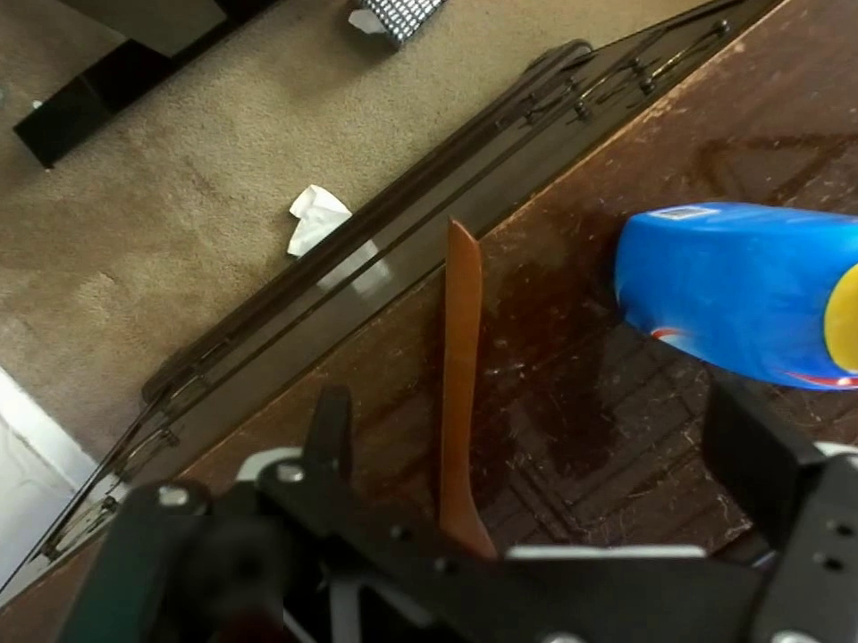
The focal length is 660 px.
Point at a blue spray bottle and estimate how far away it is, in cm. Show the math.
Pixel: (735, 290)
Opposite edges: (788, 387), (809, 211)
Apparent size = √((809 − 788)² + (387 − 211)²) = 177 px
True size ≈ 8.1 cm
Distance = focal length × true size / apparent size = 660 × 8.1 / 177 = 30.2 cm
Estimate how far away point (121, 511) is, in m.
0.106
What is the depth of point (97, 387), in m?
1.249
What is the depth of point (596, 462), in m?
0.440
